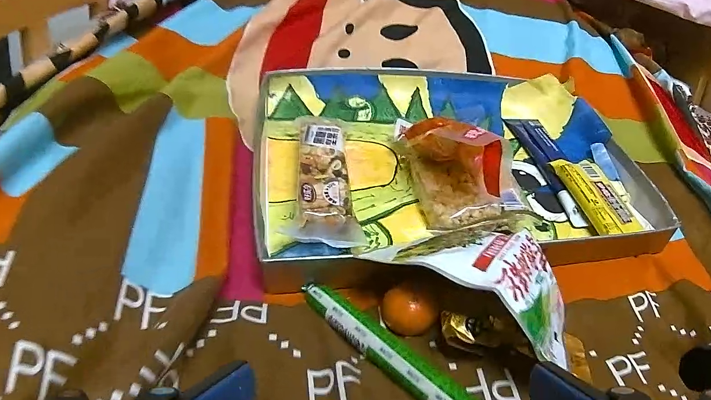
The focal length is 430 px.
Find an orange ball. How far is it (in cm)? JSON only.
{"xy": [407, 309], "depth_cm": 24.4}
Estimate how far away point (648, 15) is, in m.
0.718
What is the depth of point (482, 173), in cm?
30.2
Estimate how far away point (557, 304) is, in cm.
25.6
